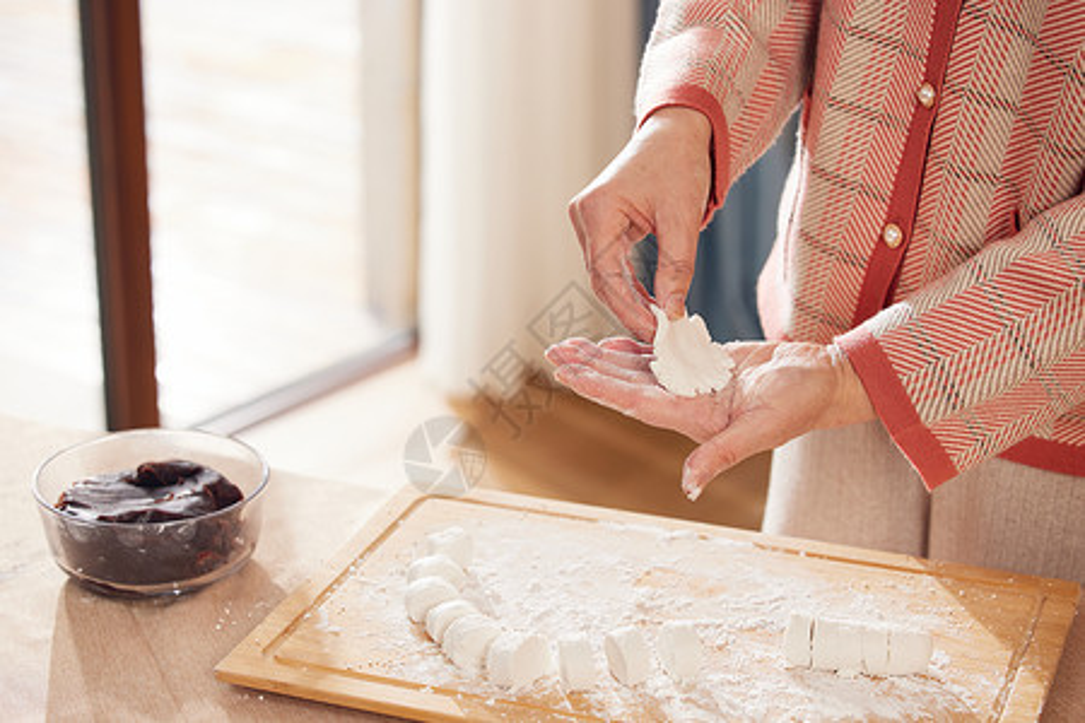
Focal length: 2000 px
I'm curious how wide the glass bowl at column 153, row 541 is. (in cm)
About 13.4 centimeters across.
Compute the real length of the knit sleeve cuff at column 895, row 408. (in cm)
I'd put the knit sleeve cuff at column 895, row 408 at 10.8 centimeters.
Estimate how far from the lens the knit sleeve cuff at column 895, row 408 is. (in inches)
Maybe 47.9 inches.
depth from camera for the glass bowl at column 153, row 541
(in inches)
About 47.0 inches.
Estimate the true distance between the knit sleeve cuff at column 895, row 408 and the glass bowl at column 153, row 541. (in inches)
Straight line: 17.9 inches.
